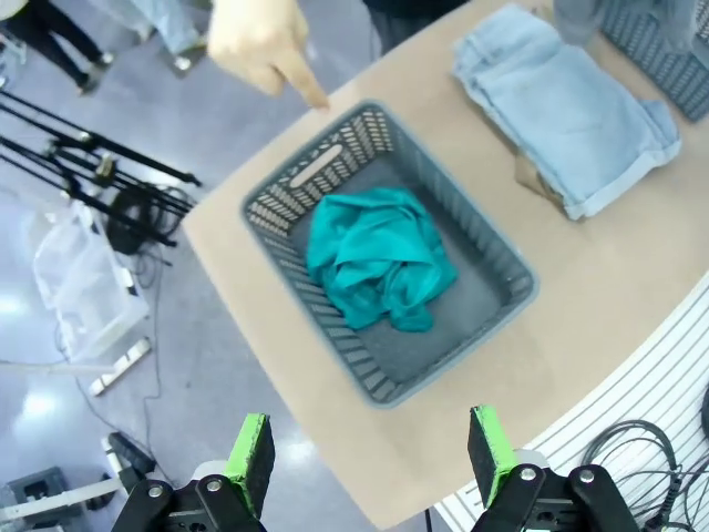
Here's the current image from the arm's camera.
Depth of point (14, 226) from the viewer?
Roughly 191.1 cm.

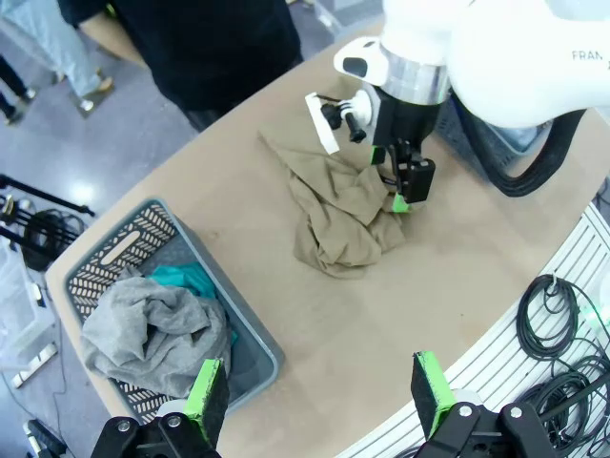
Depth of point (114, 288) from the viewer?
Roughly 38.3 cm.

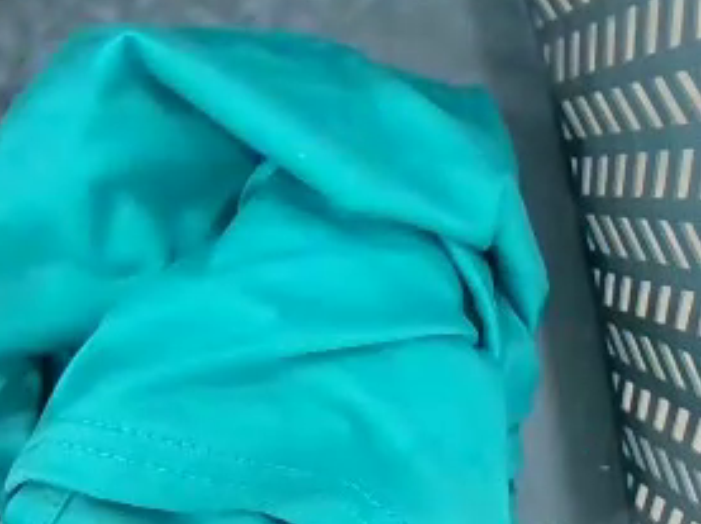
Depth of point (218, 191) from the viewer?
Roughly 25.3 cm.

